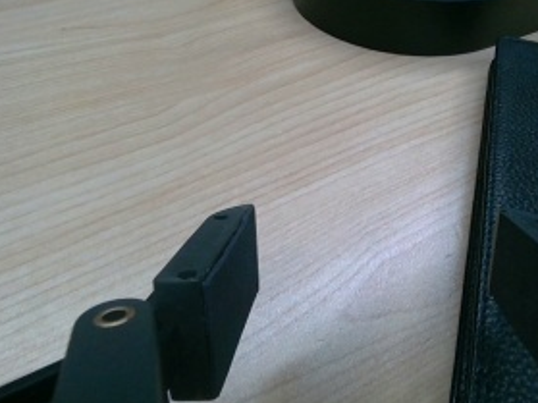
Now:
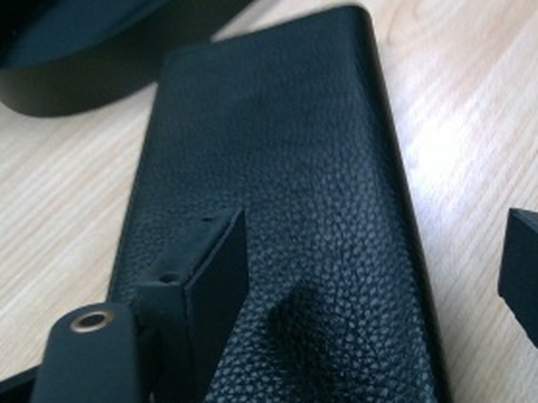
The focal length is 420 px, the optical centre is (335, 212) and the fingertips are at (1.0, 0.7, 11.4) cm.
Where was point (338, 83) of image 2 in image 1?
out of view
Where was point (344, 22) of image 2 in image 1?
out of view
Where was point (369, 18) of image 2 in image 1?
out of view
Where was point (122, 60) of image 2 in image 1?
[436, 24]
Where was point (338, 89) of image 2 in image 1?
out of view
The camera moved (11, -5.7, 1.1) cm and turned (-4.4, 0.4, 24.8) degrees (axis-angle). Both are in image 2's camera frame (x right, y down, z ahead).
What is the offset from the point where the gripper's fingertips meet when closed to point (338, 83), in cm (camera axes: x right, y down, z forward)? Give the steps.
Match in image 1: out of view, so can't triangulate
Estimated depth ≈ 15.4 cm
Right of the camera = (x - centre x) × depth / focal length = (338 - 335) × 15.4 / 420 = 0.1 cm
Down from the camera = (y - centre y) × depth / focal length = (83 - 212) × 15.4 / 420 = -4.7 cm
From the fingertips = (right, down, depth) - fingertips = (0.1, -4.7, 15.4) - (1.0, 0.7, 11.4) = (-0.9, -5.4, 4.0) cm
Is that point where the fingertips would close? no
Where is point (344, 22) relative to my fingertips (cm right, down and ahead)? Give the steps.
Match in image 1: out of view, so can't triangulate
Estimated depth ≈ 17.5 cm
Right of the camera = (x - centre x) × depth / focal length = (344 - 335) × 17.5 / 420 = 0.4 cm
Down from the camera = (y - centre y) × depth / focal length = (22 - 212) × 17.5 / 420 = -7.9 cm
From the fingertips = (right, down, depth) - fingertips = (0.4, -7.9, 17.5) - (1.0, 0.7, 11.4) = (-0.6, -8.6, 6.1) cm
Is that point where the fingertips would close? no
